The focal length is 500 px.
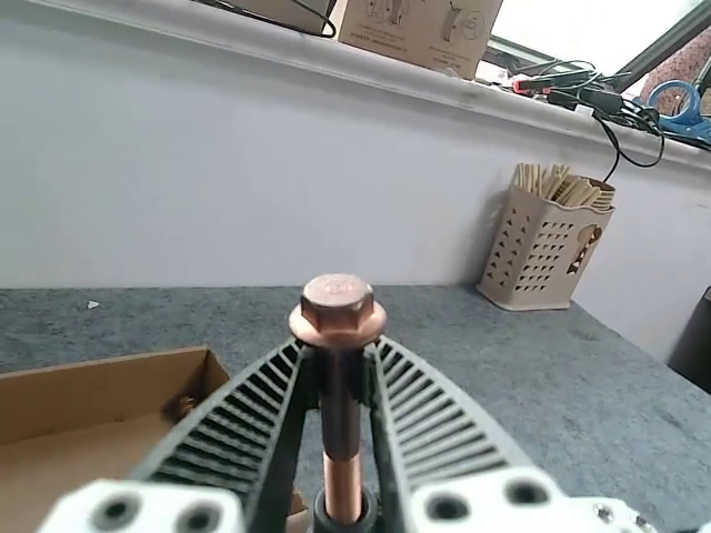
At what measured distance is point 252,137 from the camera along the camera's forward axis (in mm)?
477

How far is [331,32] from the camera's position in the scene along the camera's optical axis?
45.4 cm

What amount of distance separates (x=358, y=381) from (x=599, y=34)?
137.5 centimetres

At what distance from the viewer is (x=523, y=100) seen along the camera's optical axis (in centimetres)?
59.8

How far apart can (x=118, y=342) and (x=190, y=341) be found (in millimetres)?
57

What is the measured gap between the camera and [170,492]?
7.5cm

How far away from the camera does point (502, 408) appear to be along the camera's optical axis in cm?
47.7

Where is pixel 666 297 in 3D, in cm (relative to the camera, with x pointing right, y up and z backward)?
(58.1, -5.6, -94.0)

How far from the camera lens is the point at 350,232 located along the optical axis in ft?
1.92

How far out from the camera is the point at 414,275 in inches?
26.30

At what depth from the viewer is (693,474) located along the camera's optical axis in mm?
460

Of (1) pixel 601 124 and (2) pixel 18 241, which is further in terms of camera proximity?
(1) pixel 601 124

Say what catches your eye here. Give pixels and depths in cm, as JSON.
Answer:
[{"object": "bolt", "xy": [336, 317], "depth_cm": 11.4}]

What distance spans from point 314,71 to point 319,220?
0.16 meters

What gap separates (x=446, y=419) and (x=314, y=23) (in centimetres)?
43.2

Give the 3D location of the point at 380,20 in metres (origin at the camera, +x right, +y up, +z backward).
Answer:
(0.027, 0.258, -0.527)

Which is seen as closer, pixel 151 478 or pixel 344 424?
pixel 151 478

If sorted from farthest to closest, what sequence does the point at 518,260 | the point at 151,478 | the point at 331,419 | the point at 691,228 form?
1. the point at 691,228
2. the point at 518,260
3. the point at 331,419
4. the point at 151,478
